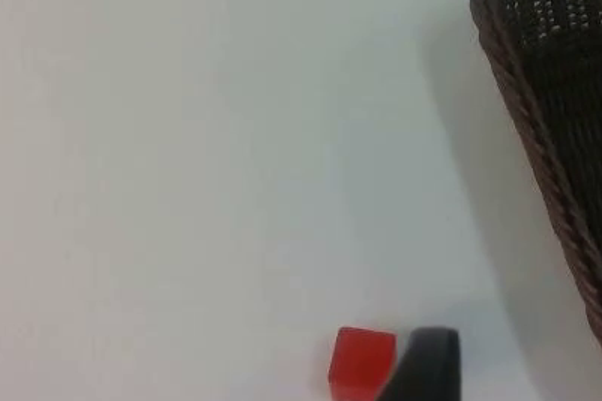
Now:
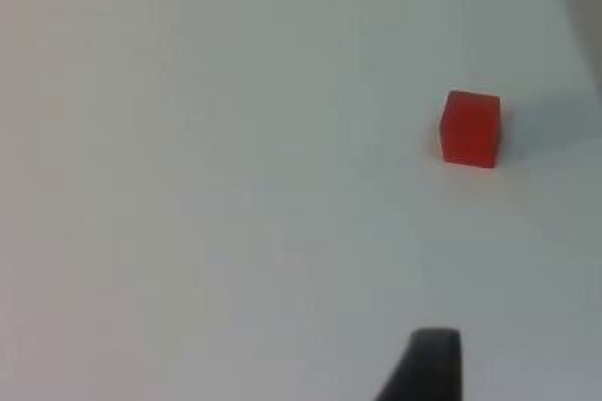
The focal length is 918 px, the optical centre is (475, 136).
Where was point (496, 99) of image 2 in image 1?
[391, 337]
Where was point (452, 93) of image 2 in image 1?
[343, 331]
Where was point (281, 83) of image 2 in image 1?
[143, 297]
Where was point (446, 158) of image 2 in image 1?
[336, 400]
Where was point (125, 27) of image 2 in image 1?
out of view
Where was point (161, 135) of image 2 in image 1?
[1, 377]
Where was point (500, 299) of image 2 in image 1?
out of view
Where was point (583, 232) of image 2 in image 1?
out of view
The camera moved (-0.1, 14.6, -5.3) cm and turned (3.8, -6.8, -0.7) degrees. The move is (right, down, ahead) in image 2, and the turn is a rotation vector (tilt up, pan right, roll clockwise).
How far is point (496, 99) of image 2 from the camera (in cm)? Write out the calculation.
Same point in image 1: (391, 337)
Lens distortion: small
With the camera's turn undone = (391, 337) rotated by (-3.8, 6.8, 0.7) degrees = (497, 401)
Shift in y = 401 - 99 = 302 px
Pixels from centre = 401 - 136 = 265 px
Depth = (focal length * move down - pixels from centre * move ahead) / shift = (918 * 14.6 - 265 * (-5.3)) / 302 = (13402.8 - (-1404.5)) / 302 = 14807.3 / 302 = 49.0 cm
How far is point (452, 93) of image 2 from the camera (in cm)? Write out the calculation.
Same point in image 1: (343, 331)
Lens distortion: small
With the camera's turn undone = (343, 331) rotated by (-3.8, 6.8, 0.7) degrees = (449, 392)
Shift in y = 392 - 93 = 299 px
Pixels from centre = 392 - 136 = 256 px
Depth = (focal length * move down - pixels from centre * move ahead) / shift = (918 * 14.6 - 256 * (-5.3)) / 299 = (13402.8 - (-1356.8)) / 299 = 14759.6 / 299 = 49.4 cm
